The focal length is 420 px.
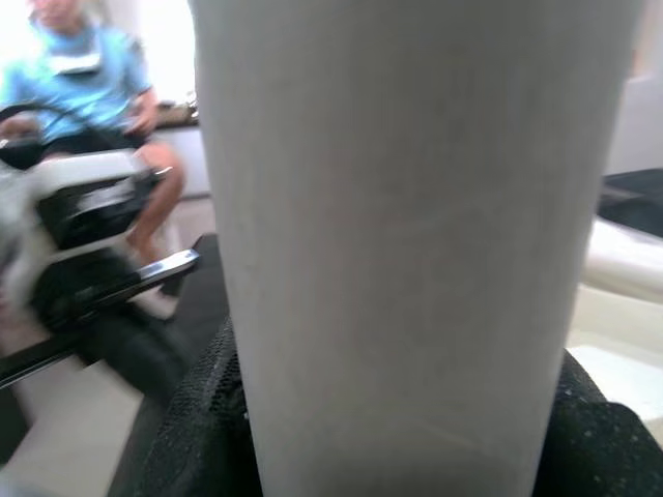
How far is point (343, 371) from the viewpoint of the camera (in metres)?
0.058

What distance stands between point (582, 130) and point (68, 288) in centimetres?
22.9

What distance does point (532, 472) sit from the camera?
6.2 centimetres

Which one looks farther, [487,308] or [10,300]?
[10,300]

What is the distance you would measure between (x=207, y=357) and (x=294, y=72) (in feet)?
0.150

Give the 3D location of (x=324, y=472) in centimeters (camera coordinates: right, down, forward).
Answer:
(-0.1, 3.2, 5.8)

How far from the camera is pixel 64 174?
0.194m

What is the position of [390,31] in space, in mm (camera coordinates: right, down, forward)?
(6, -22, 43)

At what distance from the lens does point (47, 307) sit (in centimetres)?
21.2

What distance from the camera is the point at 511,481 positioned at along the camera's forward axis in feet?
0.198

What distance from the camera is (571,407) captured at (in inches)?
2.44

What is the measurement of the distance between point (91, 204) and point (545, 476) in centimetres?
20.4

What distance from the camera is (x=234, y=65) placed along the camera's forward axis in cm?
5.0

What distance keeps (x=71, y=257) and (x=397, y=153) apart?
0.210 m

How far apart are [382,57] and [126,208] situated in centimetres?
19.5

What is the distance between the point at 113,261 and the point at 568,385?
8.54 inches

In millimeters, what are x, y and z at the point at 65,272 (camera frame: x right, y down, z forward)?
(-132, 14, 208)

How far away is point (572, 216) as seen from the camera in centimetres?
5.4

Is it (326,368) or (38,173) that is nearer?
(326,368)

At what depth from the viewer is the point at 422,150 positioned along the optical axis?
47mm
